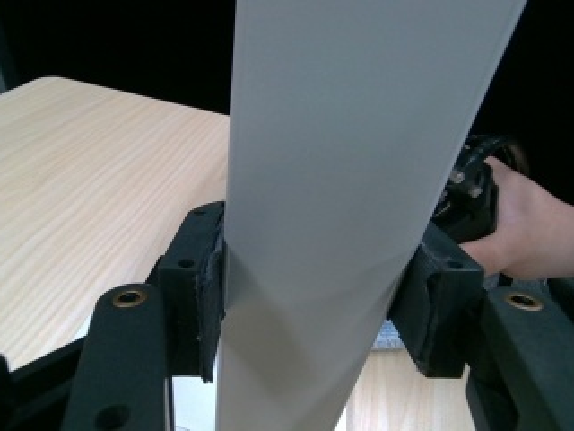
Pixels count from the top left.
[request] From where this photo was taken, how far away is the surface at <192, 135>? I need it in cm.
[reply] 46.8 cm
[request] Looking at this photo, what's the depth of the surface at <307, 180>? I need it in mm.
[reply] 74 mm
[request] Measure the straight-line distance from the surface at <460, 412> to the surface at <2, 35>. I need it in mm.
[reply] 1699 mm
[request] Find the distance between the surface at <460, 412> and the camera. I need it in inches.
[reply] 9.7 in
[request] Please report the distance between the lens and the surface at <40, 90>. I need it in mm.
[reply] 517 mm
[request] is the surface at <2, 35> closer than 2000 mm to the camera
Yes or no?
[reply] yes
